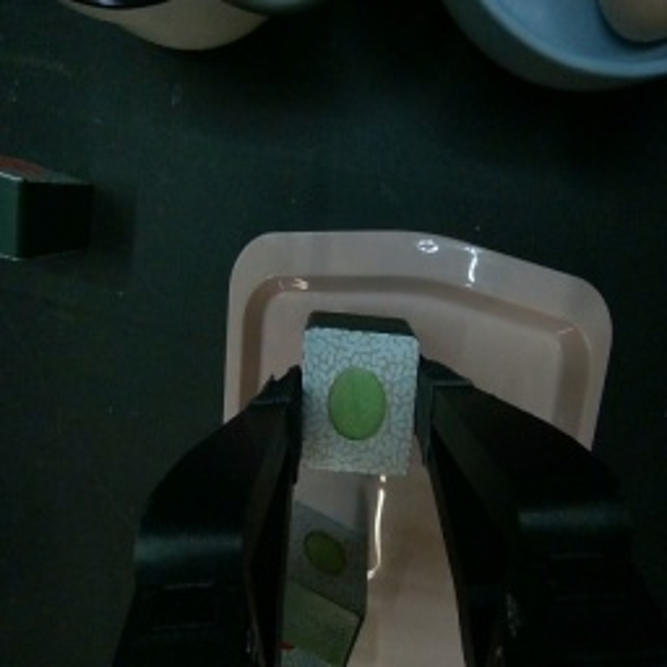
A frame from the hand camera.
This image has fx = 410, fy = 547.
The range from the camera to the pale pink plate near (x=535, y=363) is 164 mm.
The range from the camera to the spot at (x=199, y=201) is 169 mm.
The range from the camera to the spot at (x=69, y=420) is 190 mm.
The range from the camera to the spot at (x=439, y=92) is 154 mm.
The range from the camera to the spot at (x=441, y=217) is 160 mm.
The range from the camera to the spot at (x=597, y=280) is 159 mm.
